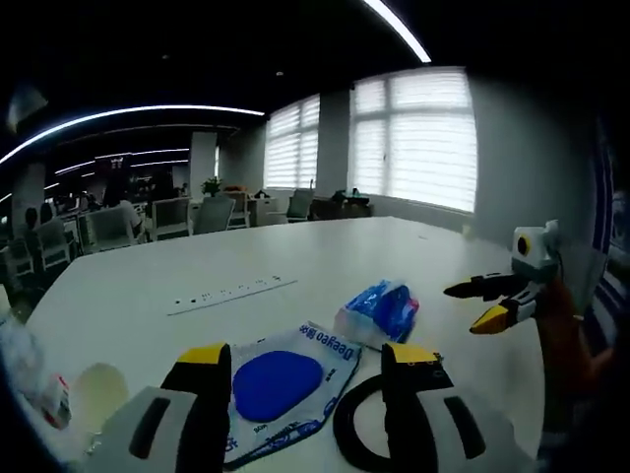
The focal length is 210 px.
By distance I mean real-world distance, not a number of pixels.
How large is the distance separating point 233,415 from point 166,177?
2.53 m

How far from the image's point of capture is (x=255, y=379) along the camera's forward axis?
0.19 metres

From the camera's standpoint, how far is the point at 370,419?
0.16 metres

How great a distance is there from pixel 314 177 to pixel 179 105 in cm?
300.4

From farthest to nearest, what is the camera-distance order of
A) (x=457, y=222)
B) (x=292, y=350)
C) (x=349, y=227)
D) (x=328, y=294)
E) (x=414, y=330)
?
(x=457, y=222) > (x=349, y=227) > (x=328, y=294) > (x=414, y=330) > (x=292, y=350)

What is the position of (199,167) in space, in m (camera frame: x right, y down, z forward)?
(-3.168, -2.337, 4.925)

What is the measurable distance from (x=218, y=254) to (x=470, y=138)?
7.692ft

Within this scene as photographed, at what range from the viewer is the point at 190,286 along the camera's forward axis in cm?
40.9

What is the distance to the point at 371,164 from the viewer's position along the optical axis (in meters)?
2.47

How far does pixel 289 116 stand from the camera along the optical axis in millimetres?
3755

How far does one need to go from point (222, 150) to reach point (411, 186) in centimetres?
612.6

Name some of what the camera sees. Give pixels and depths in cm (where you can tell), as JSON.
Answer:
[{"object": "flat wipes pouch", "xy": [284, 383], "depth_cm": 19.2}, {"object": "tissue pack", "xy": [378, 310], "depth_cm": 28.3}, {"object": "paper cup", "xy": [97, 395]}, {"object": "black cable", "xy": [359, 435]}]

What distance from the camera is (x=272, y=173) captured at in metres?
4.42

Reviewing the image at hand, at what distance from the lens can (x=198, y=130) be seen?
15.039 ft

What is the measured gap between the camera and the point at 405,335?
28.2 cm

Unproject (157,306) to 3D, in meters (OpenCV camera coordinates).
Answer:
(-0.298, 0.110, 0.312)

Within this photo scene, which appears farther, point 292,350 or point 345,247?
point 345,247

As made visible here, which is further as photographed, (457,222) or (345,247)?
(457,222)
